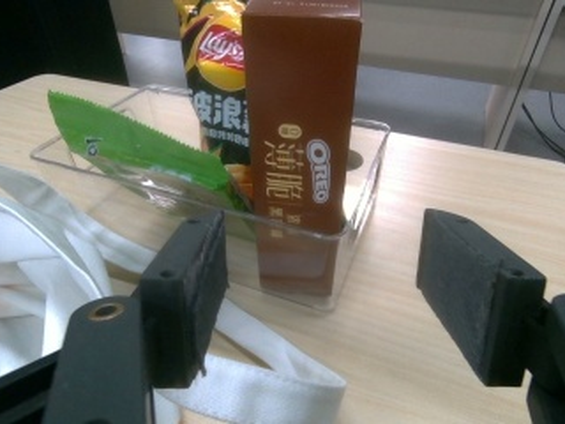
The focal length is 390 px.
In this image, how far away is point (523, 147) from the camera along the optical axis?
163.8 centimetres

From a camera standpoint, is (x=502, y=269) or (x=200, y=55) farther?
(x=200, y=55)

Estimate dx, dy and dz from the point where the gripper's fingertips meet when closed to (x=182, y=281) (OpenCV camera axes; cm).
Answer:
(-2.9, 0.6, -4.4)

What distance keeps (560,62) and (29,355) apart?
1601 mm

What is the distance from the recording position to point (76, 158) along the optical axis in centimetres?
33.5

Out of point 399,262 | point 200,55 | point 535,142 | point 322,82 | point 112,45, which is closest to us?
point 322,82

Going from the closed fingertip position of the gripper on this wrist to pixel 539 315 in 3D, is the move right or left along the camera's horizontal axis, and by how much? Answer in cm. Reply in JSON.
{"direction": "right", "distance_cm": 3.6}

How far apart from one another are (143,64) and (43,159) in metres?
2.349

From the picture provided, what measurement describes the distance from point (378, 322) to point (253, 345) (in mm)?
89

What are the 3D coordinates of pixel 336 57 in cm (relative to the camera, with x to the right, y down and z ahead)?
(2.4, -6.8, 16.9)

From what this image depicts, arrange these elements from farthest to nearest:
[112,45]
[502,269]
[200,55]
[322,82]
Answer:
[112,45]
[200,55]
[322,82]
[502,269]

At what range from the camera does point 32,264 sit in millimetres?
236

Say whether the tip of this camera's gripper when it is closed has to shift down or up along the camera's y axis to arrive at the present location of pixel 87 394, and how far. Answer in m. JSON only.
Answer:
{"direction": "down", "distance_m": 0.017}

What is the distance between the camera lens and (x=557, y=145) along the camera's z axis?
64.68 inches

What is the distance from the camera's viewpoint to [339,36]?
16.3 centimetres

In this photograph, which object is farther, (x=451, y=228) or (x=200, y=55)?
(x=200, y=55)

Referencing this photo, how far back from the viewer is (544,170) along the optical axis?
0.410 m

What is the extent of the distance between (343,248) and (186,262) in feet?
0.572

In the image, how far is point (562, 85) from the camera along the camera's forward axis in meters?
1.295

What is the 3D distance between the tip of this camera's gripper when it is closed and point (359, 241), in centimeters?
22.4

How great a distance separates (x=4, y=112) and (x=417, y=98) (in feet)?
6.389

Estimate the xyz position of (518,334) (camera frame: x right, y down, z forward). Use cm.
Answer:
(4.4, 2.3, 7.0)

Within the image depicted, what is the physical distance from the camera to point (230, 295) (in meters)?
0.291

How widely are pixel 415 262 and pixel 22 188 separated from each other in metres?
0.302

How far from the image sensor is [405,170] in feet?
1.353

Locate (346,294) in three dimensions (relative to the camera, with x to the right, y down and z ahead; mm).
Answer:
(49, 62, 290)

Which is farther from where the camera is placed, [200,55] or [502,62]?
[502,62]
